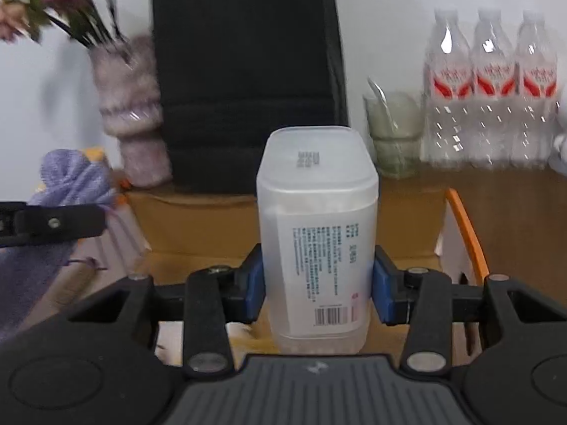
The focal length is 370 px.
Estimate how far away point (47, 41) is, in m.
0.644
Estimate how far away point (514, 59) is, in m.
0.438
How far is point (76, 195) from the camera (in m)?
0.183
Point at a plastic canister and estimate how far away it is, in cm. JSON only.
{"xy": [318, 235], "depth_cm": 10.5}
